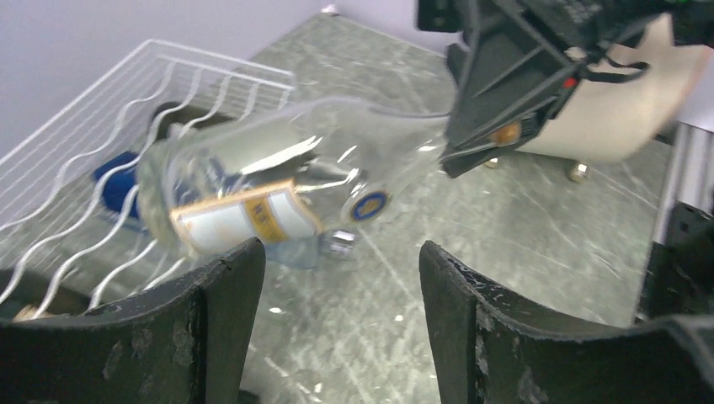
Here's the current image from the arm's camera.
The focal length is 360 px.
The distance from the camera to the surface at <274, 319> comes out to 404 millimeters.
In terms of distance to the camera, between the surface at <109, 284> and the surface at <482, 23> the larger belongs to the surface at <109, 284>.
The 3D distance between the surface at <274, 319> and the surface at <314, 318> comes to 45 millimeters.
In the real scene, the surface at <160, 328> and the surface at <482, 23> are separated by 246 millimeters, point to point.
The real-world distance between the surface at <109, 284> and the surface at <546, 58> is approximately 487 millimeters.
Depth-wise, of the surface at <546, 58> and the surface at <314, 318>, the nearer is the surface at <546, 58>.
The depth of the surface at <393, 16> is 757 millimeters.
